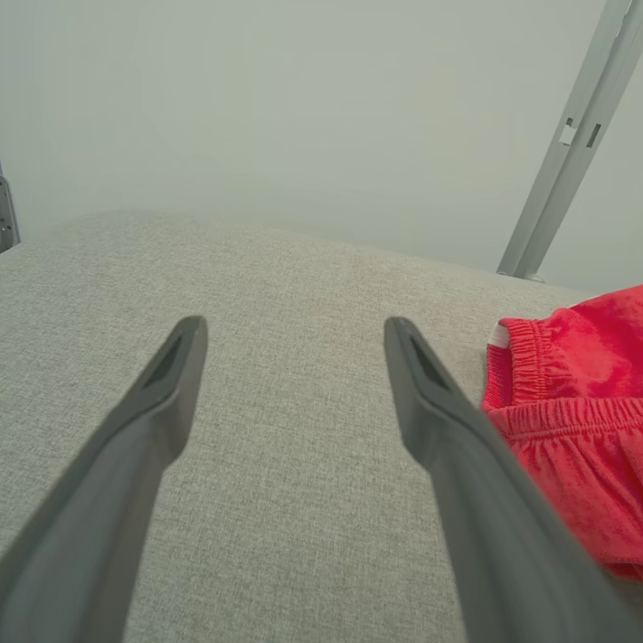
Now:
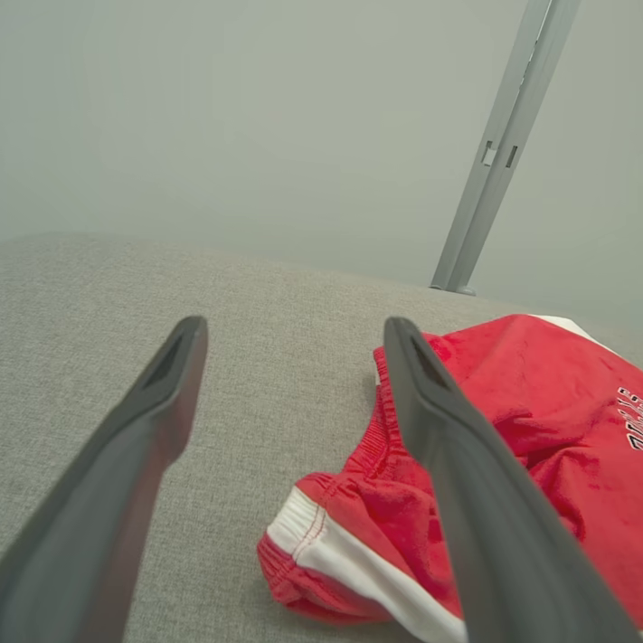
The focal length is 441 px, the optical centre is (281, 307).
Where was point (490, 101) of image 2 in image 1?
[574, 75]
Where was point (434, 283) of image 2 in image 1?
[501, 269]
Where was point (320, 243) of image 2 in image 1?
[382, 226]
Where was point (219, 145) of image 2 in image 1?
[282, 123]
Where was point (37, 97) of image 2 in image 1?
[105, 76]
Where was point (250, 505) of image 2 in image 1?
[323, 488]
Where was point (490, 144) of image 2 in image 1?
[570, 121]
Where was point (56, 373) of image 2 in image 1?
[130, 346]
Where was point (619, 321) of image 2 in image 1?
out of view
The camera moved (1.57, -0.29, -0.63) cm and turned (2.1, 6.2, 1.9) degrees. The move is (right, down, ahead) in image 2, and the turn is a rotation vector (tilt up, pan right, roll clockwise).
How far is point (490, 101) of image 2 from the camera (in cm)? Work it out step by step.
Same point in image 1: (574, 75)
Lens distortion: too large to triangulate
Estimated depth ≈ 65.5 cm
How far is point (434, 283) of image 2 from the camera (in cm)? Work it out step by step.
Same point in image 1: (501, 269)
Lens distortion: small
With the camera's turn undone = (501, 269) rotated by (-2.1, -6.2, -1.9) degrees = (443, 280)
Shift in x = 443 - 434 = 9 px, too small to triangulate
Estimated depth ≈ 77.6 cm
